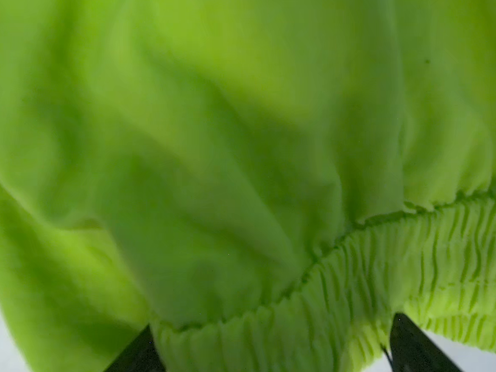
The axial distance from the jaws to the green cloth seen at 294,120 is 0.9 in.
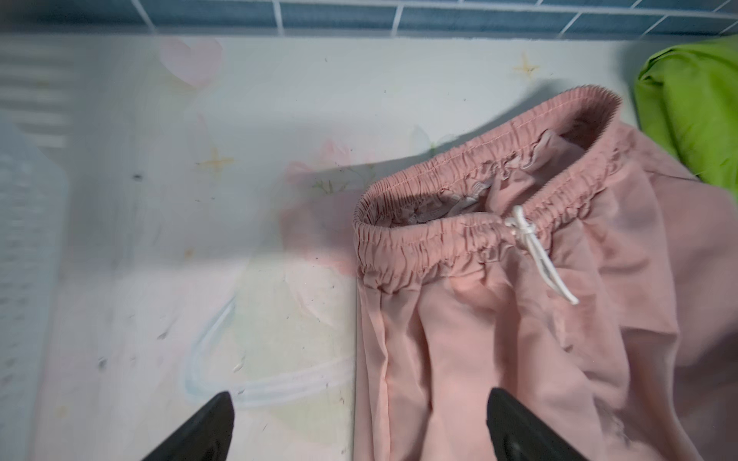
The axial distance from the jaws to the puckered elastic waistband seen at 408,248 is 4.3 in.
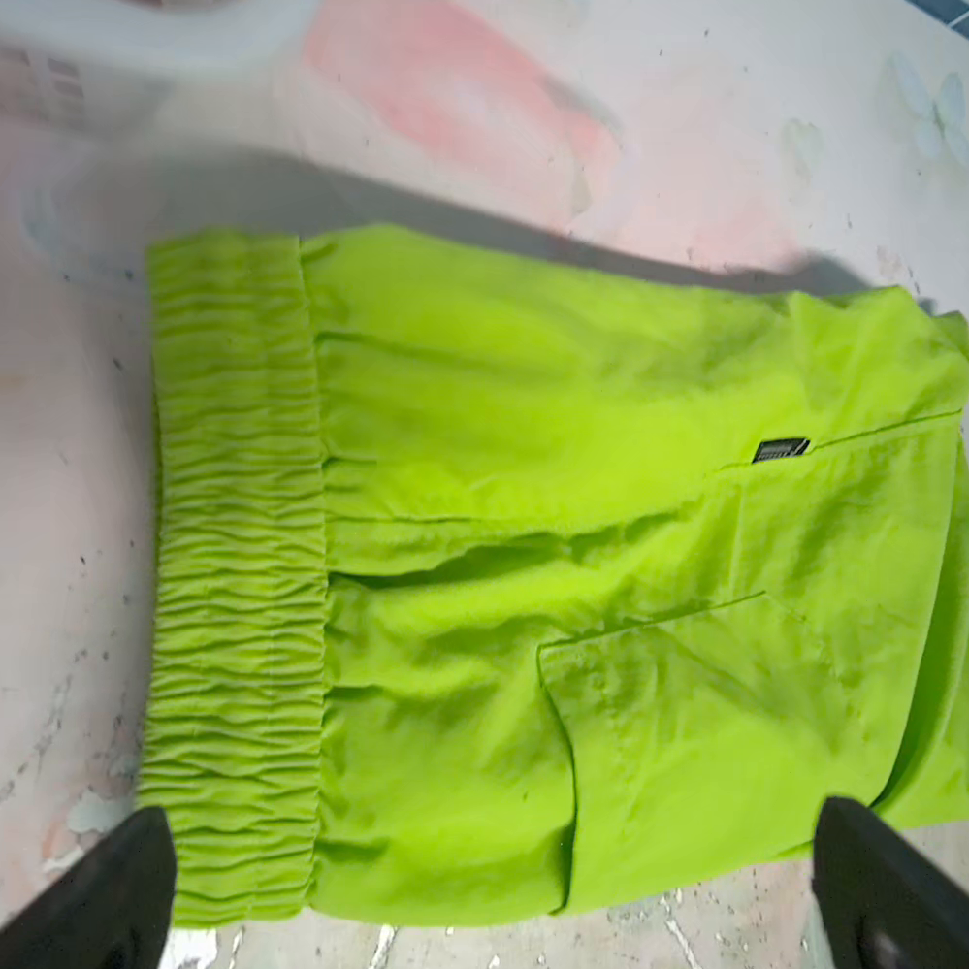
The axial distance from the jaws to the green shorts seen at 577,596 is 5.8 in.
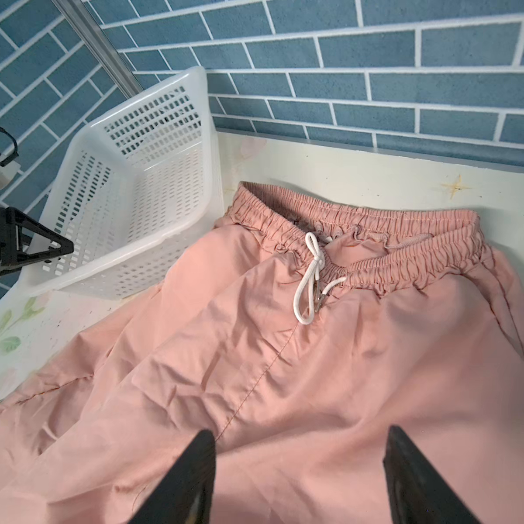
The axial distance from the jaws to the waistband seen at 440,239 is 7.7 in.
